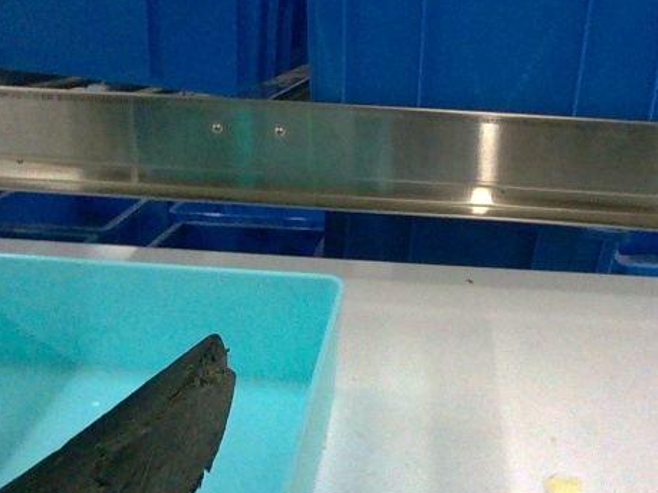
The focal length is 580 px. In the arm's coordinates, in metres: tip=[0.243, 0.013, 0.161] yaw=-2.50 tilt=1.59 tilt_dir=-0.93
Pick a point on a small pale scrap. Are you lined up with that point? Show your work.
Small pale scrap: pixel (563, 487)
Spot straight below the gripper: below the picture
Error right in the picture ~ 0.095 m
Error up in the picture ~ 0.172 m
Picture right, in the arm's axes = (cos(yaw), sin(yaw)) = (cos(-2.50), sin(-2.50)) = (-0.801, -0.598)
Picture up, in the arm's axes = (-sin(yaw), cos(yaw)) = (0.598, -0.801)
Move = error right * picture right + error up * picture up = 0.095 * (-0.801, -0.598) + 0.172 * (0.598, -0.801) = (0.027, -0.195) m
Goal = tip + move = (0.243, 0.013) + (0.027, -0.195) = (0.270, -0.182) m
Length of the move = sqrt(0.027**2 + (-0.195)**2) = 0.197 m
Lined up (within 0.02 m)? 0.197 >= 0.02, so no
